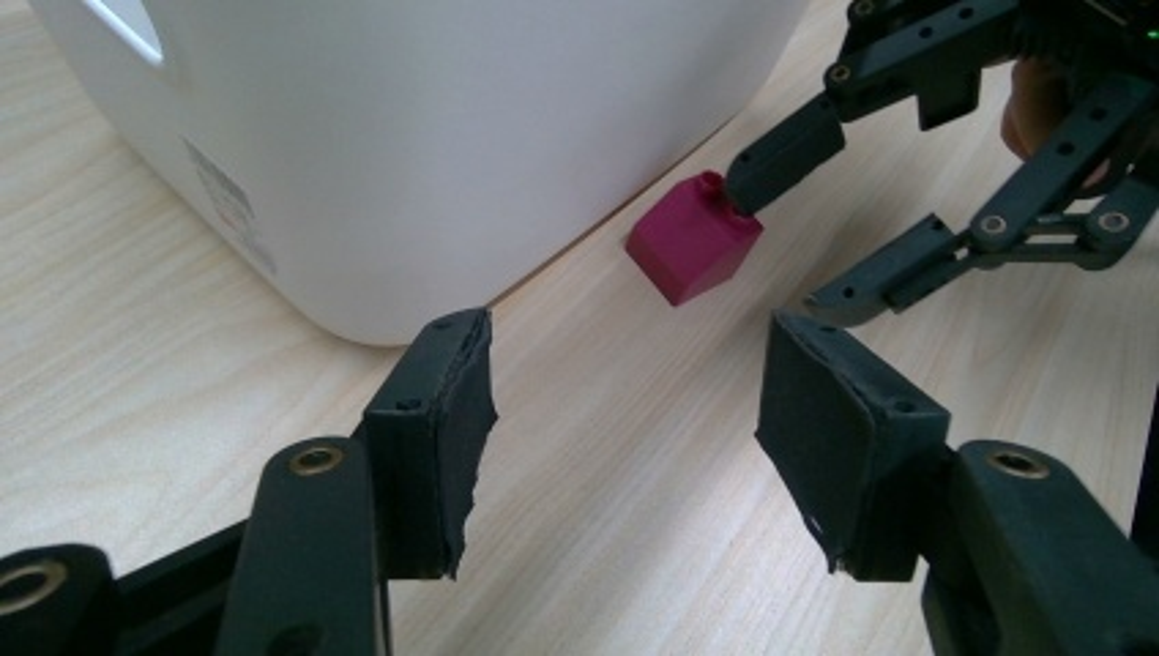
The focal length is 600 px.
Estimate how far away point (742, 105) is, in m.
0.274
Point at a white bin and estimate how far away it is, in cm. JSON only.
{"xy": [400, 143], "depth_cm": 11.8}
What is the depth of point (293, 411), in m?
0.172
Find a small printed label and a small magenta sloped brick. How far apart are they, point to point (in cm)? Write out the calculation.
Small printed label: pixel (228, 195), depth ~ 14.3 cm
Small magenta sloped brick: pixel (690, 239), depth ~ 20.8 cm
Offset across the image ~ 12.4 cm
Depth offset = 20.8 - 14.3 = 6.5 cm
Straight-line distance = sqrt(offset across the image**2 + depth offset**2) = sqrt(12.4**2 + 6.5**2) = 14.0 cm
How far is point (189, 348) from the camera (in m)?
0.177
